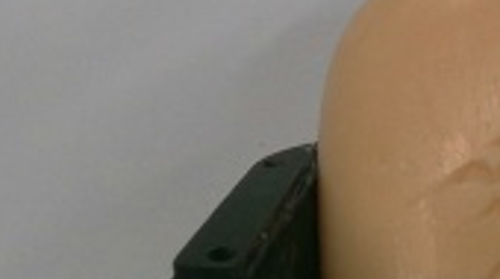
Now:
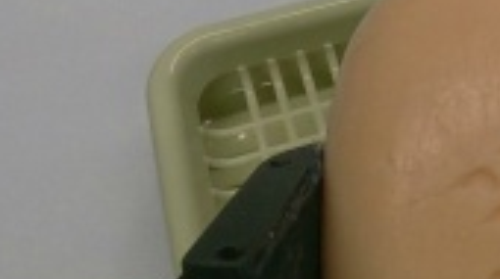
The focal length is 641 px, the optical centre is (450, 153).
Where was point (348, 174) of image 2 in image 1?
moved
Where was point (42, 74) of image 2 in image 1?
out of view
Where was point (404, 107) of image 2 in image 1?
moved
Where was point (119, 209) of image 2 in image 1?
out of view
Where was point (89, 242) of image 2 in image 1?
out of view
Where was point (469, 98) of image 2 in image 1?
moved
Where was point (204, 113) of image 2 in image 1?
out of view
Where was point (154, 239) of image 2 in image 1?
out of view
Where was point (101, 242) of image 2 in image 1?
out of view
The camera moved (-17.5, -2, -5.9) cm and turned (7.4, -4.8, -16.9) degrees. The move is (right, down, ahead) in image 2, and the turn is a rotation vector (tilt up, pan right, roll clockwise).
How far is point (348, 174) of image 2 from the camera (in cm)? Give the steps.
Match in image 1: it moved, so can't triangulate
Estimated depth ≈ 8.3 cm
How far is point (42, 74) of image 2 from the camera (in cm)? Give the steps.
Match in image 1: out of view, so can't triangulate
Estimated depth ≈ 20.8 cm
